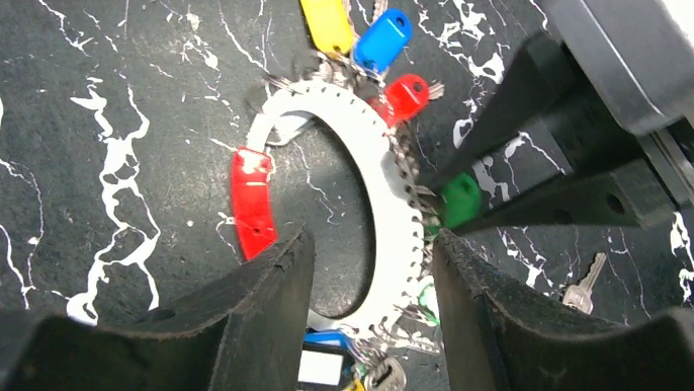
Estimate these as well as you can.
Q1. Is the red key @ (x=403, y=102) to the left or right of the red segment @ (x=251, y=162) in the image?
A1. right

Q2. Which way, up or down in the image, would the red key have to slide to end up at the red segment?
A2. down

